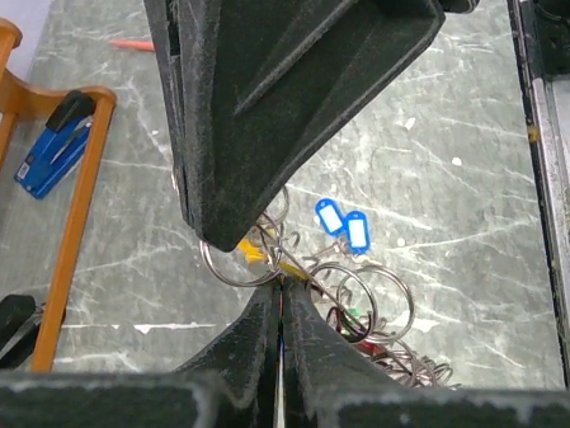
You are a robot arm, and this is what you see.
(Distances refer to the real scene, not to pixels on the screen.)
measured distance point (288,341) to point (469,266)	420mm
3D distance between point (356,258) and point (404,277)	53mm
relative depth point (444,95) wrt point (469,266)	85mm
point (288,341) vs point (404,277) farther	point (404,277)
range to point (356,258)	514mm
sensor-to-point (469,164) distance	521mm
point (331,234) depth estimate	531mm
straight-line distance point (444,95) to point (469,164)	93mm
